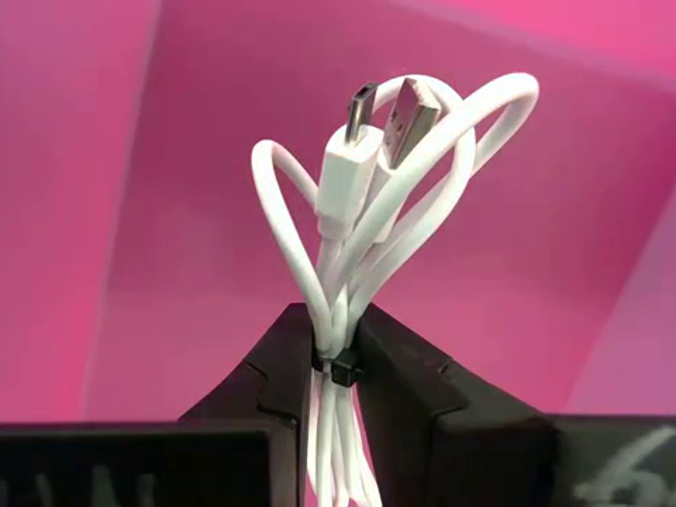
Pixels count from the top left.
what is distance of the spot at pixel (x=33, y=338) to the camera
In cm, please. about 11.2 cm
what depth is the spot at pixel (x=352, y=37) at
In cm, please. about 13.1 cm
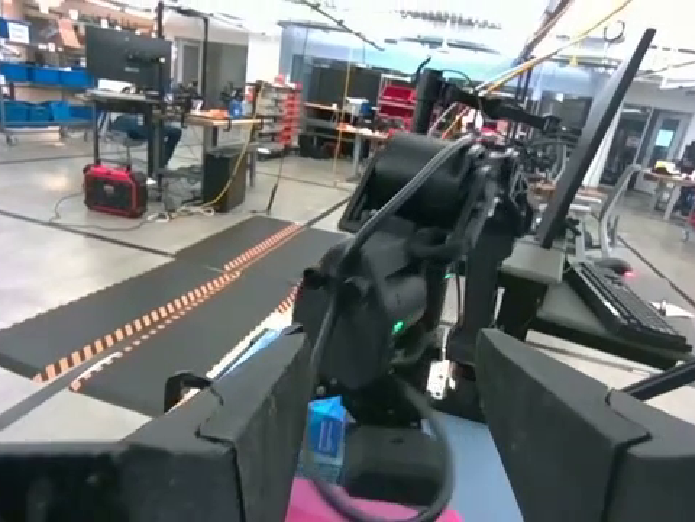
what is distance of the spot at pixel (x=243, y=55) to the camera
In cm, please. about 558.8 cm
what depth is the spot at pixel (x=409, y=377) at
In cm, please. about 32.6 cm
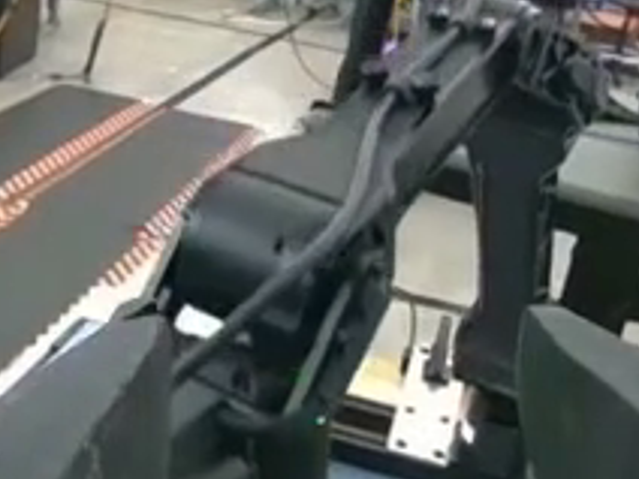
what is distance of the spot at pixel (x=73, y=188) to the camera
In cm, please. about 329.4 cm
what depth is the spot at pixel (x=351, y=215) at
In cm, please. about 35.8 cm
